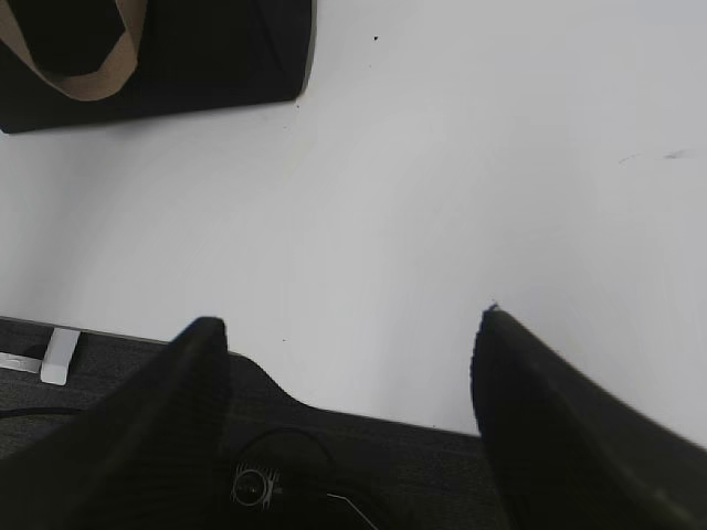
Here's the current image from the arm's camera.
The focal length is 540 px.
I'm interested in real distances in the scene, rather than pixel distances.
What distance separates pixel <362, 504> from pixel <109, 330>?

approximately 84.3cm

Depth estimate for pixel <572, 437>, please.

approximately 7.4cm

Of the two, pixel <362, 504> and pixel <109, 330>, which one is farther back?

pixel <362, 504>

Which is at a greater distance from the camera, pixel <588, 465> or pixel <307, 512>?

pixel <307, 512>

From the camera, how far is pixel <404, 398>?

approximately 31.6cm

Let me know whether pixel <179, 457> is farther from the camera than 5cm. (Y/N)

Y

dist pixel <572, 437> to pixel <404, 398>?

approximately 25.0cm

